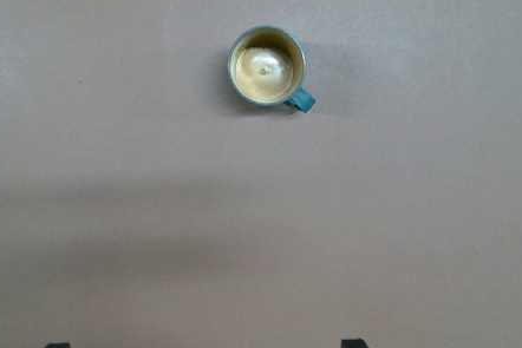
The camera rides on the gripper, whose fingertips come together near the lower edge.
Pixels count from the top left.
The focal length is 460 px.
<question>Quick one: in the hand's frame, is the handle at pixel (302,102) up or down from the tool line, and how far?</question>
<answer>10.9 cm up</answer>
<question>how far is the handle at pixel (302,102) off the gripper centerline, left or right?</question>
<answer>9.1 cm to the right</answer>
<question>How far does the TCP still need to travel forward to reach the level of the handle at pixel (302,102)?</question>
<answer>40.0 cm</answer>
